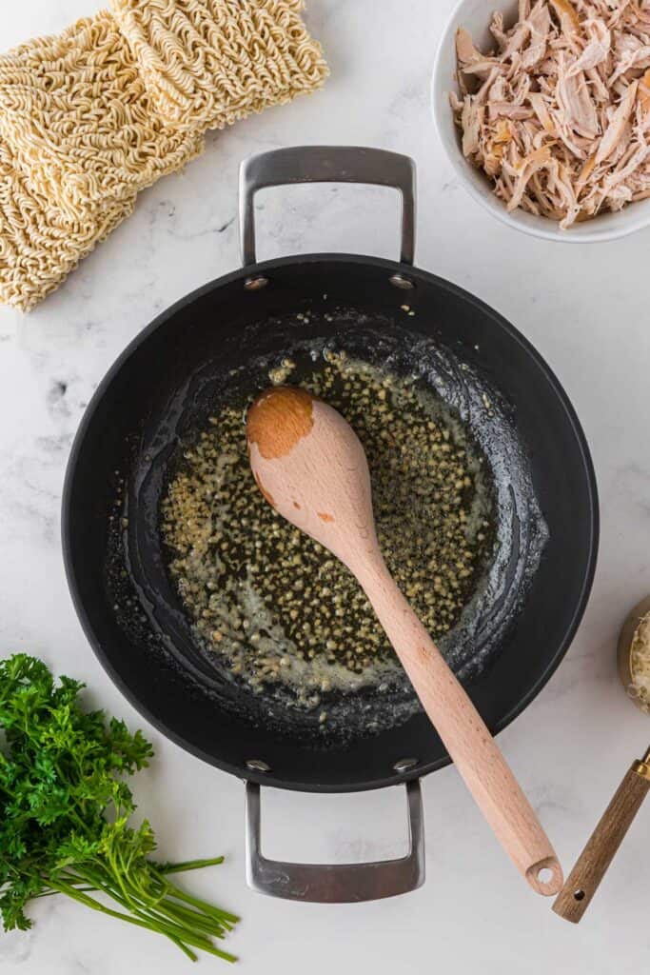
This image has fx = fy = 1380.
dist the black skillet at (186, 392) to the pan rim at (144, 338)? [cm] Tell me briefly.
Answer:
Estimated: 9.2 cm.
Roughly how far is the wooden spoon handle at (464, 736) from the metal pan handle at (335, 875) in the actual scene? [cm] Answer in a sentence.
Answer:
It's about 11.8 cm.
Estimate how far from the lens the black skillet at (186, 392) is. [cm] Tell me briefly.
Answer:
Around 83.1 cm.
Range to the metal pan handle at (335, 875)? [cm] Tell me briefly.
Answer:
Roughly 74.0 cm.
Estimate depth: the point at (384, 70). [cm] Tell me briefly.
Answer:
Somewhere near 80.7 cm.
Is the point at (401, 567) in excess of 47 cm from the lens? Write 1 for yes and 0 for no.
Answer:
1
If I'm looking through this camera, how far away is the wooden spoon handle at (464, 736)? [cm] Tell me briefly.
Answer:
About 68.6 cm.
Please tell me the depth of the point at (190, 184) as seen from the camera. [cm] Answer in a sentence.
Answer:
The point at (190, 184) sits about 80.8 cm away.
